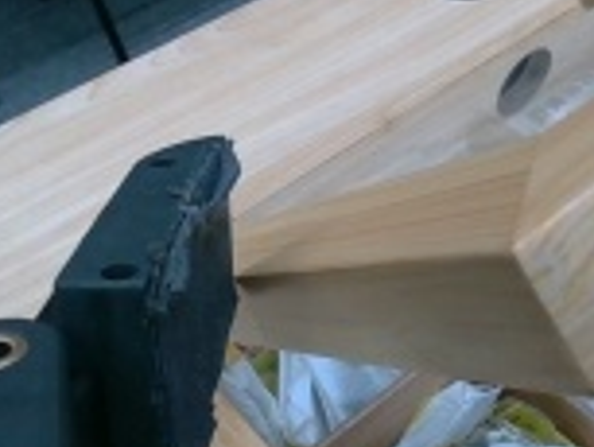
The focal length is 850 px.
Prompt: Which has the larger distance to the camera, the spot at pixel (440, 421) or the spot at pixel (331, 180)? Use a full sentence.
Response: Comparing the spot at pixel (331, 180) and the spot at pixel (440, 421), the more distant object is the spot at pixel (331, 180).

Prompt: Is it more than 700 mm from the camera to the spot at pixel (223, 25)?
Response: No.

Prompt: How far from the camera would you say the spot at pixel (545, 293) is? Use a full sentence.
Response: Looking through the camera, the spot at pixel (545, 293) is about 67 mm away.

Prompt: is the spot at pixel (580, 429) behind the spot at pixel (297, 413) depth-wise
Response: No.

Prompt: At what distance from the camera does the spot at pixel (56, 169) appear? Use a full sentence.
Response: The camera is separated from the spot at pixel (56, 169) by 450 mm.

Prompt: How far are the spot at pixel (545, 293) and the spot at pixel (440, 421) from each other? Use a full sentence.
Response: The distance separating the spot at pixel (545, 293) and the spot at pixel (440, 421) is roughly 163 mm.

